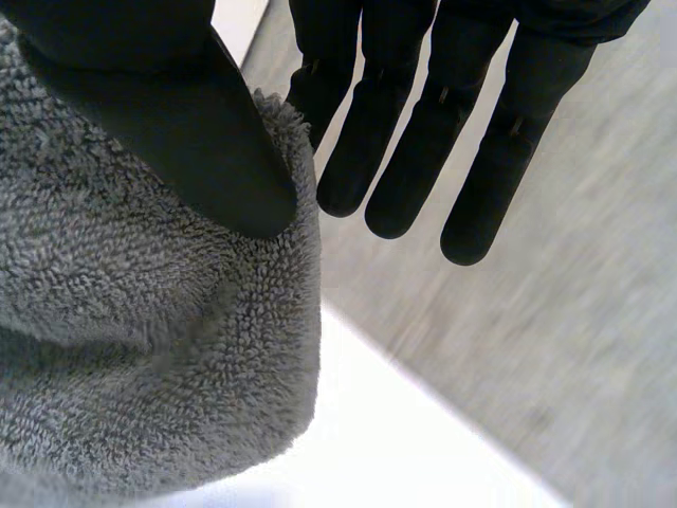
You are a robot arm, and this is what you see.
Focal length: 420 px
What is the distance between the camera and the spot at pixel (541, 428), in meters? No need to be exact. Maybe 0.53 m.
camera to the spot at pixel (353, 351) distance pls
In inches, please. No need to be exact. It's roughly 24 in from the lens.
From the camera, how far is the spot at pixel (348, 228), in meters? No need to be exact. Somewhere near 0.70 m.
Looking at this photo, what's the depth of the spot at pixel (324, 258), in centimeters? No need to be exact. Around 72 cm.
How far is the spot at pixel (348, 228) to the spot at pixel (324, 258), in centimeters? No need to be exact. roughly 7 cm
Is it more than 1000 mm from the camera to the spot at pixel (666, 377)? No.
